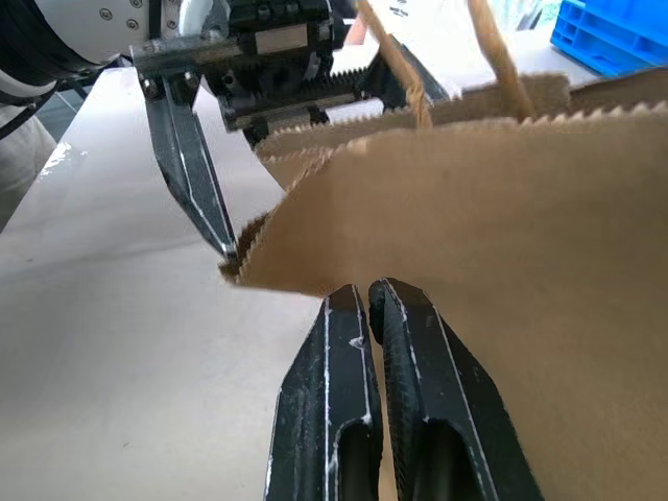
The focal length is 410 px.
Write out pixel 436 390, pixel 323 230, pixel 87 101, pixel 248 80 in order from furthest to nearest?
pixel 87 101 → pixel 248 80 → pixel 323 230 → pixel 436 390

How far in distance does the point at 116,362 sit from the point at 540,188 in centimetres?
20.2

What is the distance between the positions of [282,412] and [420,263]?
47 mm

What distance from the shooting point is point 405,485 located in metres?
0.06

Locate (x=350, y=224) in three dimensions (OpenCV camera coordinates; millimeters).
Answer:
(5, -6, 99)

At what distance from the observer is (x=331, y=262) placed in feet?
0.35

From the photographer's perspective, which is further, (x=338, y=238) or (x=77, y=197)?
(x=77, y=197)

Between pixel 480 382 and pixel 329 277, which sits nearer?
pixel 480 382

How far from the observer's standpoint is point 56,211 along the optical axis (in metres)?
0.29

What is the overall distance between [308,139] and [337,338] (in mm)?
70

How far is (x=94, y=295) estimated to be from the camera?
23.3 centimetres

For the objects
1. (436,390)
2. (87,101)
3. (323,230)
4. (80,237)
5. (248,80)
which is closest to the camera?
(436,390)

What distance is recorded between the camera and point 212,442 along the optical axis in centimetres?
17.1

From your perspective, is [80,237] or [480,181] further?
[80,237]

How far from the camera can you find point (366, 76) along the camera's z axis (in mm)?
167

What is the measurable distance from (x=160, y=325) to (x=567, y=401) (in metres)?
0.19

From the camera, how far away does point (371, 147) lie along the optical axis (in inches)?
3.36

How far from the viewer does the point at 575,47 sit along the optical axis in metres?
0.46

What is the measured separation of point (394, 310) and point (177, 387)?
0.486 feet

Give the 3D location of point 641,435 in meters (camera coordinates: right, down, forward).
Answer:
(0.066, 0.039, 0.086)

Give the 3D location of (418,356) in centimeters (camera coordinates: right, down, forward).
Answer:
(1.4, 1.7, 6.7)

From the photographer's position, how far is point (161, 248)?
0.841 feet

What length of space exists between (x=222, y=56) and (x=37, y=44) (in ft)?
0.41
